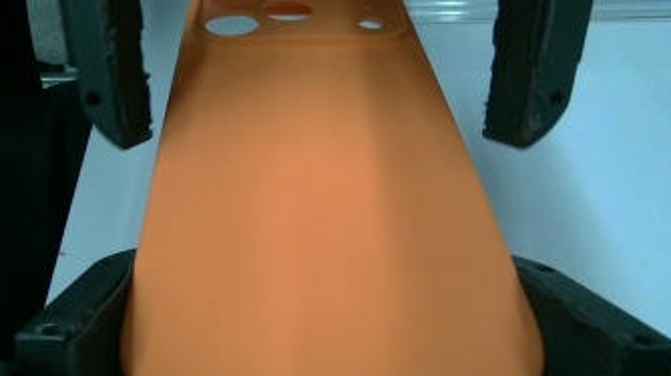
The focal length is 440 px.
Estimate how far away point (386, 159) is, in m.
0.099
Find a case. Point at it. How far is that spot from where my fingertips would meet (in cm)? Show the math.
Where the fingertips would meet: at (309, 266), depth ≈ 11.2 cm
Case: at (322, 232), depth ≈ 8.6 cm
Forward = object depth − fingertip depth = 8.6 − 11.2 = -2.6 cm
Right of the fingertips ≈ 0.0 cm
Down from the fingertips ≈ -0.8 cm
Total distance = √(forward² + right² + down²) = √((-2.6)² + 0.0² + (-0.8)²) = 2.7 cm
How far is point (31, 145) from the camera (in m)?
0.294
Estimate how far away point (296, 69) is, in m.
0.123
